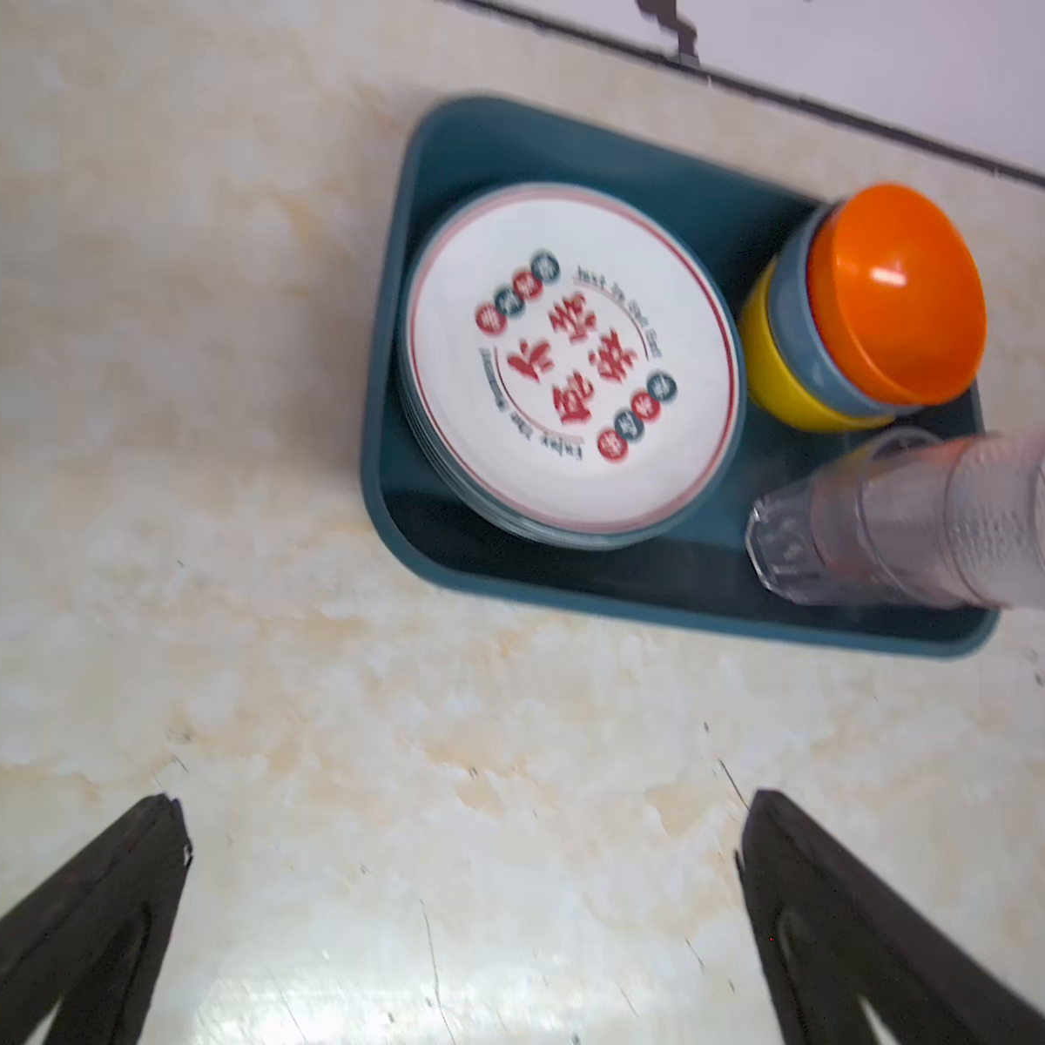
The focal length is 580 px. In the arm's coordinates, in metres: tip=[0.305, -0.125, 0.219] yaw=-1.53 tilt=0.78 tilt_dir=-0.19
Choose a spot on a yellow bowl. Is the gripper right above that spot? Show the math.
Yellow bowl: at (781, 397)
Where the gripper would land: (356, 735)
Error right in the image: about 0.236 m
Error up in the image: about 0.172 m
Image right, in the arm's axes = (cos(yaw), sin(yaw)) = (cos(-1.53), sin(-1.53)) = (0.041, -0.999)
Image up, in the arm's axes = (-sin(yaw), cos(yaw)) = (0.999, 0.041)
Move = error right * image right + error up * image up = 0.236 * (0.041, -0.999) + 0.172 * (0.999, 0.041) = (0.182, -0.229) m
Target = tip + move = (0.305, -0.125) + (0.182, -0.229) = (0.487, -0.354) m
Length of the move = sqrt(0.182^2 + (-0.229)^2) = 0.293 m
Lined up (within 0.02 m)? 0.293 >= 0.02, so no
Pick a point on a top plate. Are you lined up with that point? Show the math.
Top plate: at (572, 360)
Where the gripper would land: (356, 735)
Error right in the image: about 0.112 m
Error up in the image: about 0.188 m
Image right, in the arm's axes = (cos(yaw), sin(yaw)) = (cos(-1.53), sin(-1.53)) = (0.041, -0.999)
Image up, in the arm's axes = (-sin(yaw), cos(yaw)) = (0.999, 0.041)
Move = error right * image right + error up * image up = 0.112 * (0.041, -0.999) + 0.188 * (0.999, 0.041) = (0.192, -0.104) m
Target = tip + move = (0.305, -0.125) + (0.192, -0.104) = (0.497, -0.229) m
Length of the move = sqrt(0.192^2 + (-0.104)^2) = 0.218 m
Lined up (within 0.02 m)? 0.218 >= 0.02, so no
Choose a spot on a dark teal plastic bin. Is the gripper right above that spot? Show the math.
Dark teal plastic bin: at (683, 578)
Where the gripper would land: (356, 735)
Error right in the image: about 0.188 m
Error up in the image: about 0.078 m
Image right, in the arm's axes = (cos(yaw), sin(yaw)) = (cos(-1.53), sin(-1.53)) = (0.041, -0.999)
Image up, in the arm's axes = (-sin(yaw), cos(yaw)) = (0.999, 0.041)
Move = error right * image right + error up * image up = 0.188 * (0.041, -0.999) + 0.078 * (0.999, 0.041) = (0.086, -0.185) m
Target = tip + move = (0.305, -0.125) + (0.086, -0.185) = (0.391, -0.310) m
Length of the move = sqrt(0.086^2 + (-0.185)^2) = 0.204 m
Lined up (within 0.02 m)? 0.204 >= 0.02, so no
